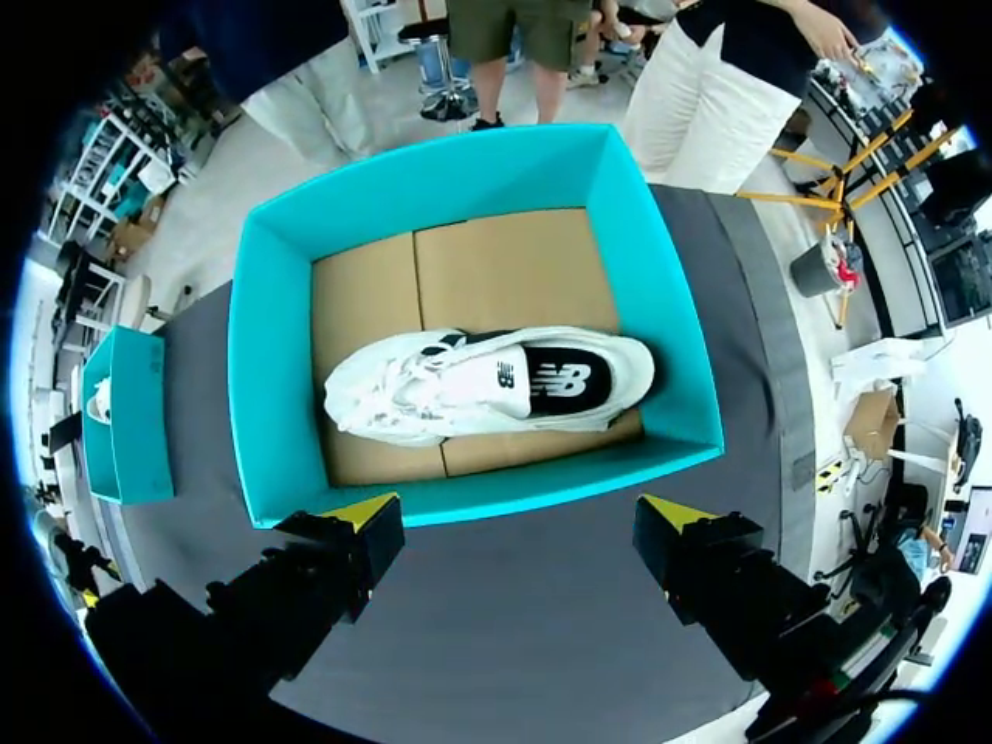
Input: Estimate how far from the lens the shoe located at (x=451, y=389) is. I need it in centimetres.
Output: Around 23.6 centimetres.
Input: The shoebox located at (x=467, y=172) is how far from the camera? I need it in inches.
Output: I'd say 10.4 inches.
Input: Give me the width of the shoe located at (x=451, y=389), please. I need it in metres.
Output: Probably around 0.070 metres.
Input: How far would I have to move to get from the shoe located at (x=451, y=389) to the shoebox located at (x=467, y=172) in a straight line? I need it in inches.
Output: Somewhere around 8.2 inches.
